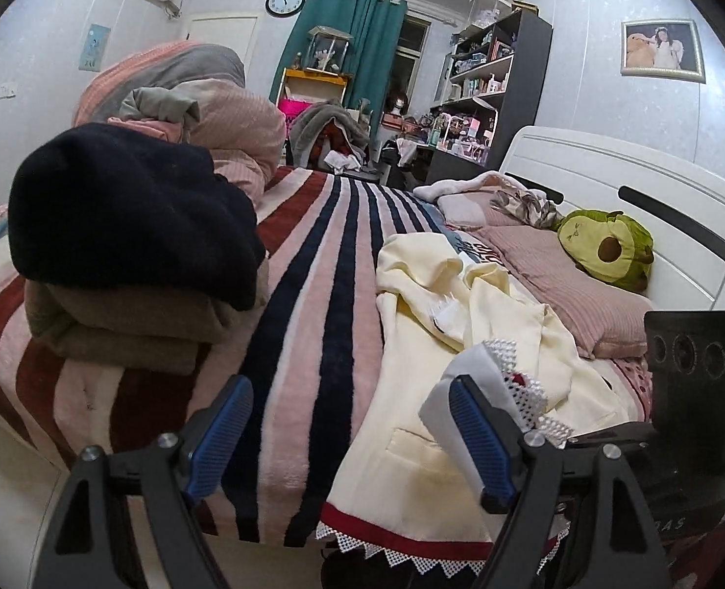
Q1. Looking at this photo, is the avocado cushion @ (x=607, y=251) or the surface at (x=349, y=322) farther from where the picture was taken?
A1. the avocado cushion @ (x=607, y=251)

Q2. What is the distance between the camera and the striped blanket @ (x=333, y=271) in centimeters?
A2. roughly 47.3 cm

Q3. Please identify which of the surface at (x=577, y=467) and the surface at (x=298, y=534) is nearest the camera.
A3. the surface at (x=577, y=467)

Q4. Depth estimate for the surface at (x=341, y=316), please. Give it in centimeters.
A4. roughly 36.5 cm

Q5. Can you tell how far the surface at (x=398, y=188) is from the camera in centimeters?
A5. roughly 257.6 cm

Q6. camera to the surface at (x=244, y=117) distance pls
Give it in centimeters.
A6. roughly 60.4 cm

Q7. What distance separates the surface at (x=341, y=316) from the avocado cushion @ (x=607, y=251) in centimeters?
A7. roughly 80.8 cm

